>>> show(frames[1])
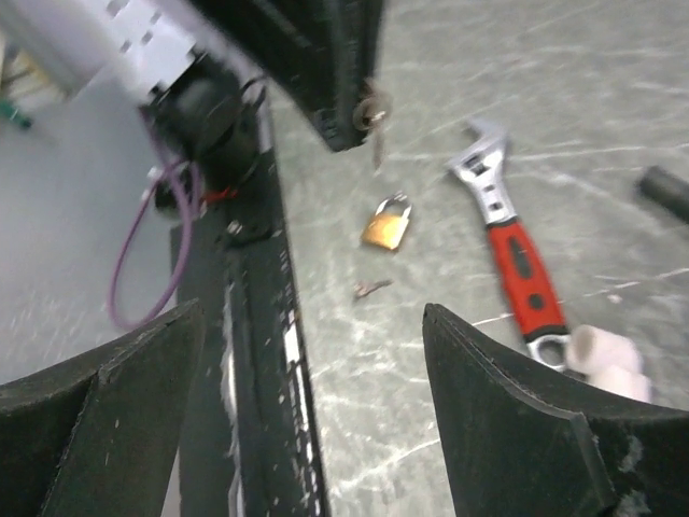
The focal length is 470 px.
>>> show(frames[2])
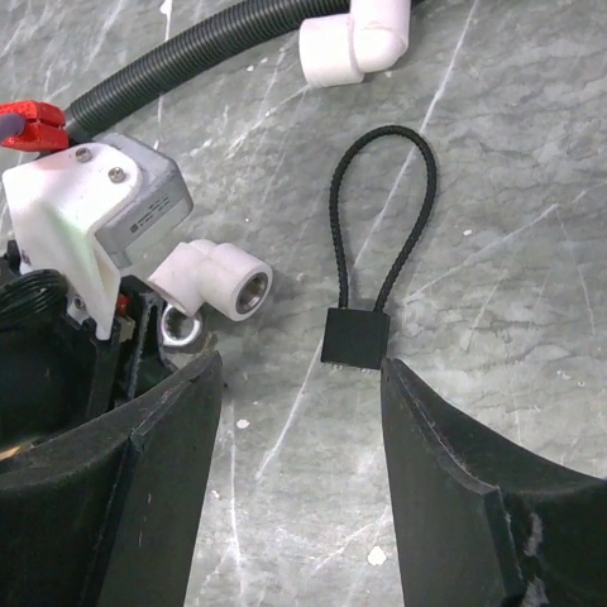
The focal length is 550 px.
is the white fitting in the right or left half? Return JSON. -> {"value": "left"}
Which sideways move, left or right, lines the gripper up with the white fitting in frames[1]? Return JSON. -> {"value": "right"}
